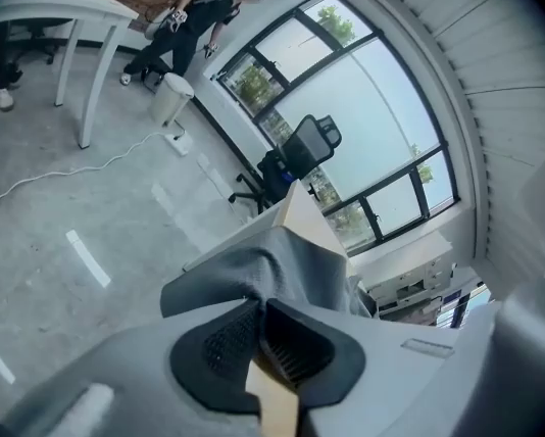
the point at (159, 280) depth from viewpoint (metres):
0.632
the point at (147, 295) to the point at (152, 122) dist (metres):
1.351
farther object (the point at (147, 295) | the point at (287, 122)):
point at (287, 122)
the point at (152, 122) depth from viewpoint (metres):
0.973
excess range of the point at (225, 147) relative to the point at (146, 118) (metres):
0.824
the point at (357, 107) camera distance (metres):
1.583
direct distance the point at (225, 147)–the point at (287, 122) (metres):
0.885
